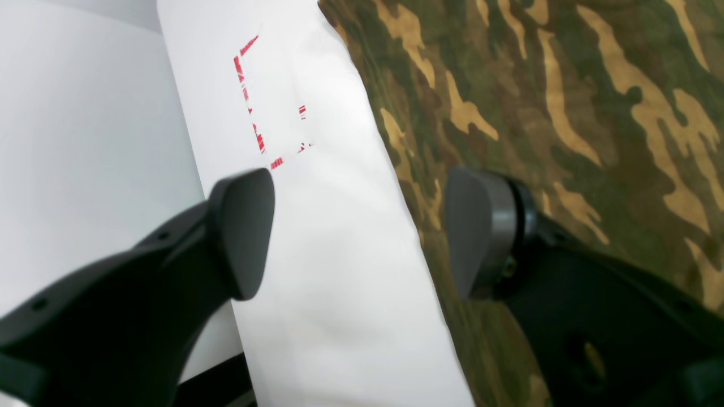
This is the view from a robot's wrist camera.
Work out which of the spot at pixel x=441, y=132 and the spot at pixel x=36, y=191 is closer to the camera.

Of the spot at pixel x=441, y=132 and the spot at pixel x=36, y=191, the lower depth value goes to the spot at pixel x=441, y=132.

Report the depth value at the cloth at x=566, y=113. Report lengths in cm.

The cloth at x=566, y=113 sits 18.6 cm from the camera.

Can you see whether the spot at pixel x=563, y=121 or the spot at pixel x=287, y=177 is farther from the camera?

Of the spot at pixel x=563, y=121 and the spot at pixel x=287, y=177, the one sitting further away is the spot at pixel x=287, y=177.

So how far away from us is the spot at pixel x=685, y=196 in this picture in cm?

The spot at pixel x=685, y=196 sits 15.8 cm from the camera.

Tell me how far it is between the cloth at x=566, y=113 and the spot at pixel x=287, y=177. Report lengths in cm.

The actual distance between the cloth at x=566, y=113 and the spot at pixel x=287, y=177 is close to 26.6 cm.

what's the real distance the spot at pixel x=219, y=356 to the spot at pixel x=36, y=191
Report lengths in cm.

A straight line from the spot at pixel x=219, y=356 to the spot at pixel x=36, y=191 would be 35.1 cm long.

